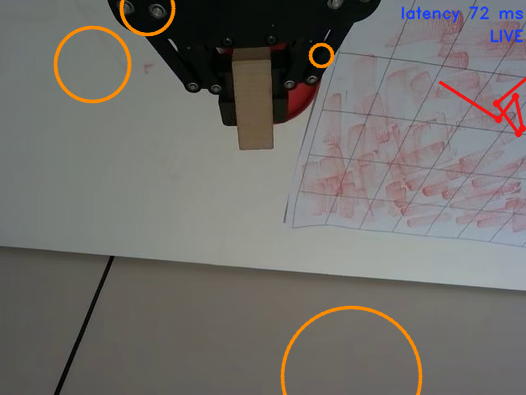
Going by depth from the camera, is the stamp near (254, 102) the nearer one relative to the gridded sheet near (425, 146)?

yes

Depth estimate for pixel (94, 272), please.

It's roughly 36 centimeters from the lens.

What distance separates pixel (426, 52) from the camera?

Its depth is about 20 centimeters.

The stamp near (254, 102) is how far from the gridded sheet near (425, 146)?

Approximately 16 centimeters.

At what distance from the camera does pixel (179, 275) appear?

It's 36 centimeters away.

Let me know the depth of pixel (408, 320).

34 centimeters, roughly.

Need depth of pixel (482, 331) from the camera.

Roughly 34 centimeters from the viewpoint.

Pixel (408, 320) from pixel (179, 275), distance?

My estimate is 25 centimeters.

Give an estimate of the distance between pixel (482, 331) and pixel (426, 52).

Roughly 30 centimeters in a straight line.

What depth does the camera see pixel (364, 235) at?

That's 31 centimeters.

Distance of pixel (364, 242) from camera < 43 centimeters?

yes

